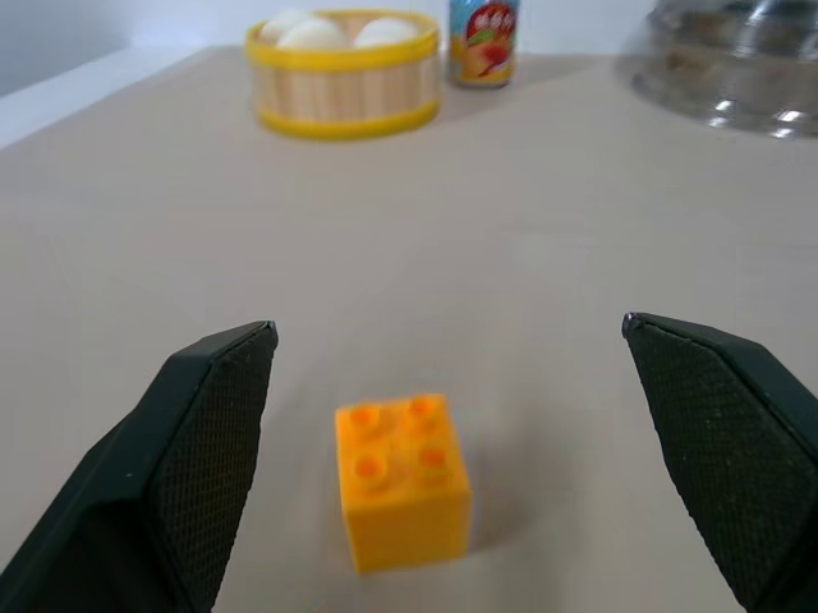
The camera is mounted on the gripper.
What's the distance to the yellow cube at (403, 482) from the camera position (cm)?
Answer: about 13 cm
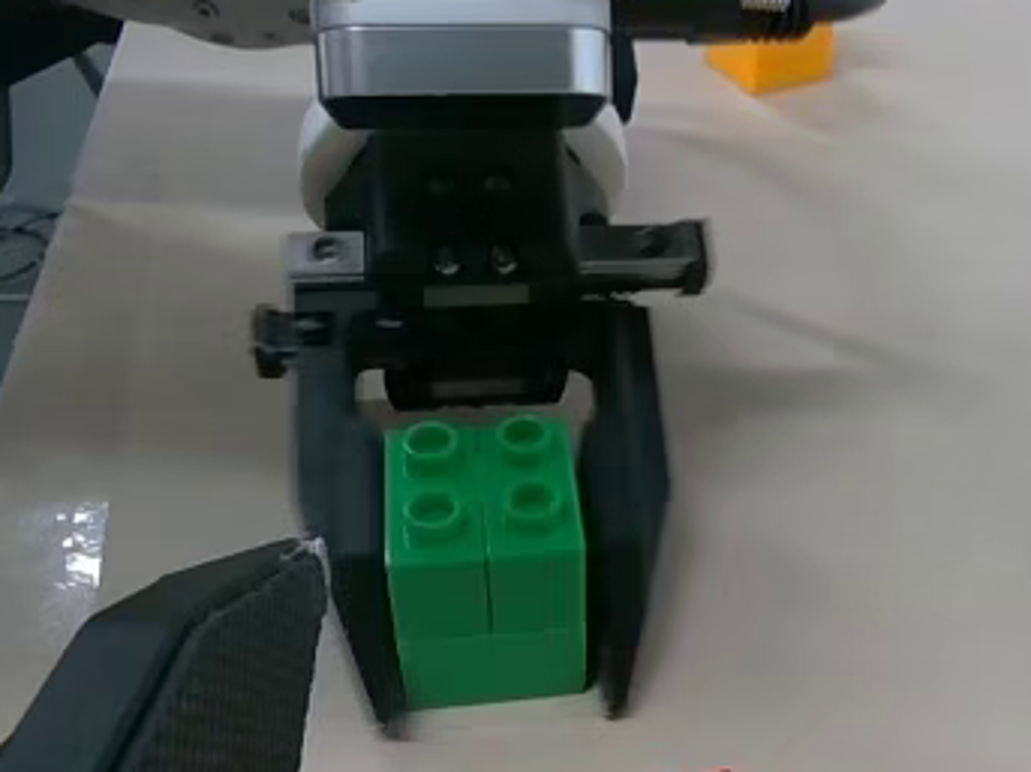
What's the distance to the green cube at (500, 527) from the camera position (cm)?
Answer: about 18 cm
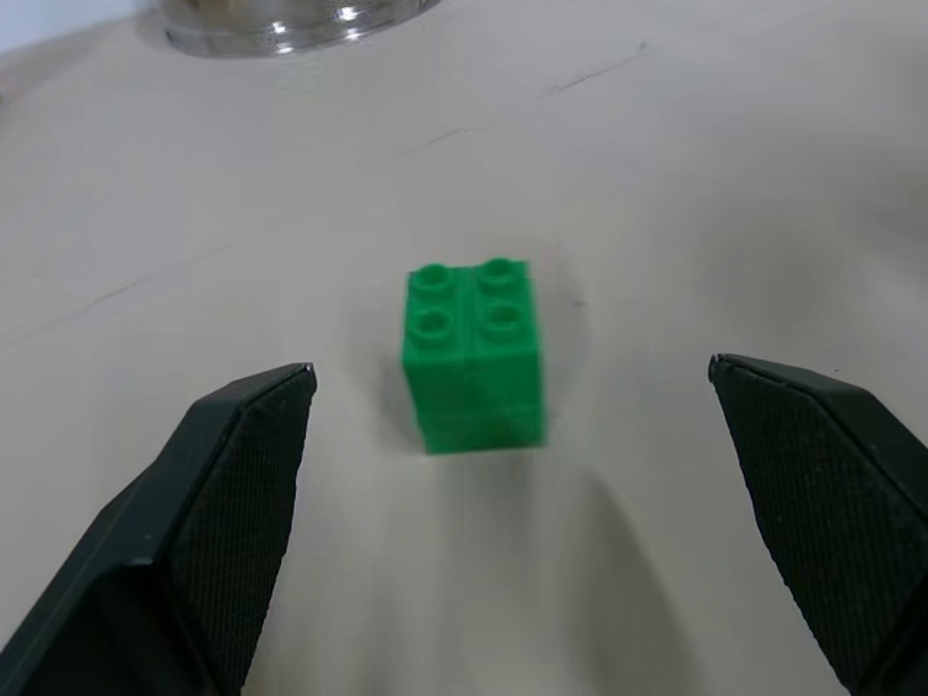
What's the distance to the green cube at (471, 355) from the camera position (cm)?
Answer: about 13 cm
